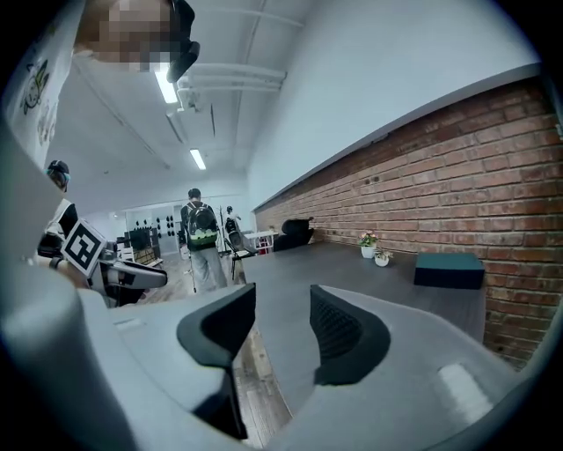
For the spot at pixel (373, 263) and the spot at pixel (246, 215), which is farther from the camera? spot at pixel (246, 215)
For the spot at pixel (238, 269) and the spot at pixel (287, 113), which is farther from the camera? spot at pixel (238, 269)
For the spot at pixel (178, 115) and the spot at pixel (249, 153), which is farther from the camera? spot at pixel (249, 153)
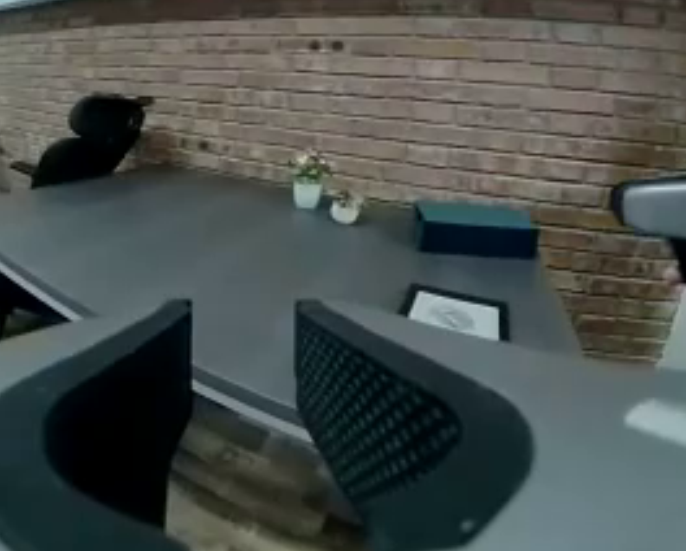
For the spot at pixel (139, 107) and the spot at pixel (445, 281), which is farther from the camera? spot at pixel (139, 107)
